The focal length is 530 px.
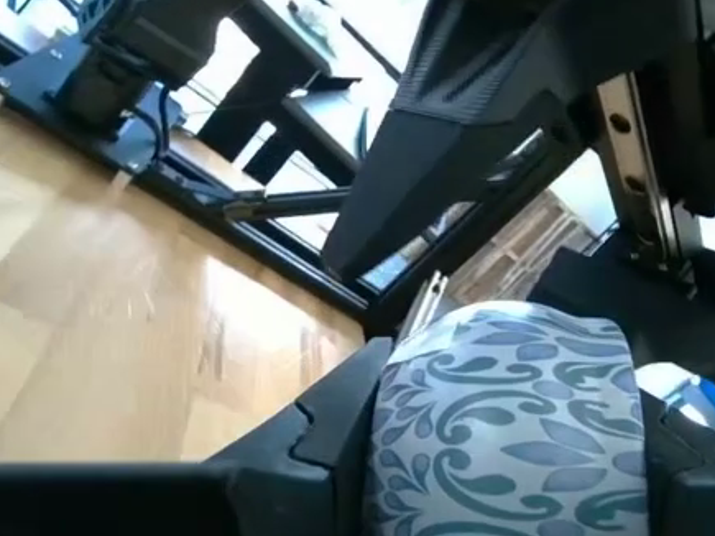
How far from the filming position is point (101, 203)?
46.8cm

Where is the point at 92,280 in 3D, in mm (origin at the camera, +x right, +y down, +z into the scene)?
(-188, 9, 400)

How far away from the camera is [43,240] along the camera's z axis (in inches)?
15.54

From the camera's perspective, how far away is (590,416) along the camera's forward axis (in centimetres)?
6.6

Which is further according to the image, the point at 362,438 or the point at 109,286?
the point at 109,286

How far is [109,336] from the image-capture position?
375mm

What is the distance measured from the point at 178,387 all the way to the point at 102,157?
0.759 ft

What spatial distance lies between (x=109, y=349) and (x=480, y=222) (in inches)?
14.74

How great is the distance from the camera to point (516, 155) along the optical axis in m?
0.550

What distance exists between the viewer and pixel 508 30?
111mm

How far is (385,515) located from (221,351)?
38.8 centimetres

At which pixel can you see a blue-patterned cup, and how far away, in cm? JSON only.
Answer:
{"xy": [507, 420], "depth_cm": 6.6}

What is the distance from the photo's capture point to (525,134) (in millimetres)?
98

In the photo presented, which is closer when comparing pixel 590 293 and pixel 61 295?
pixel 590 293

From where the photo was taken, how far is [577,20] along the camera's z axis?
89 mm

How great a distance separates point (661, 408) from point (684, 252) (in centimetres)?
10.6

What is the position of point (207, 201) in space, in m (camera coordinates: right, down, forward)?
(-0.146, -0.066, 0.544)

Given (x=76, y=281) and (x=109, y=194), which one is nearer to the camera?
(x=76, y=281)
